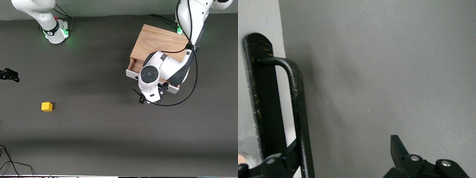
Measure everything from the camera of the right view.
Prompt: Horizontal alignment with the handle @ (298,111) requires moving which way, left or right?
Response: left

